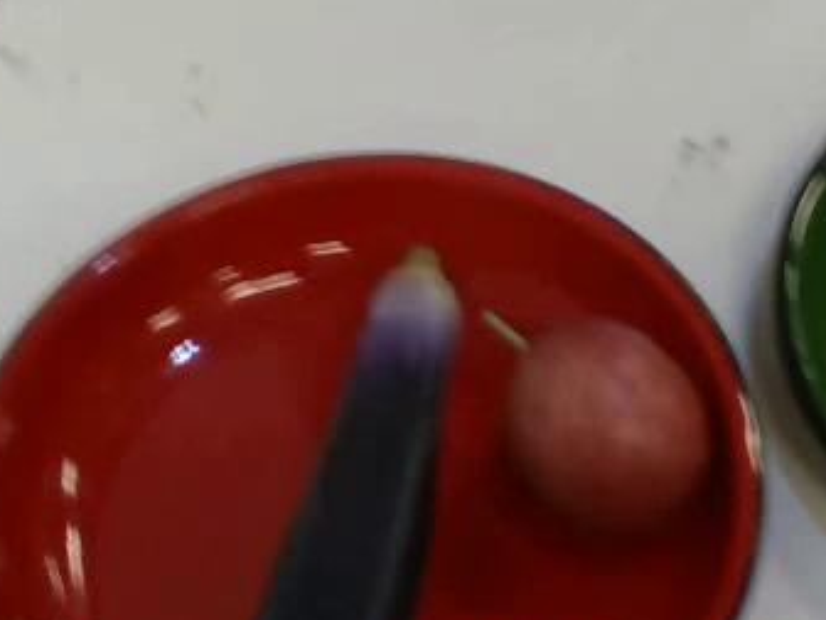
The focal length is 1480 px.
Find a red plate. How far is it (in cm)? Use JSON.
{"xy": [146, 429], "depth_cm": 49.2}
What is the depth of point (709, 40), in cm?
57.4
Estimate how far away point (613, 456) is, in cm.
43.1
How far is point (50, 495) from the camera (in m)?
0.47
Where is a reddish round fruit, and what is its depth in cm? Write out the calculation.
Pixel: (605, 419)
Endpoints: (529, 351), (680, 503)
Span in the image = sqrt((680 - 529)^2 + (503 - 351)^2) = 214 px
True span: about 6.4 cm
Depth = focal length * true span / span in the image = 1480 * 6.4 / 214 = 44.3 cm
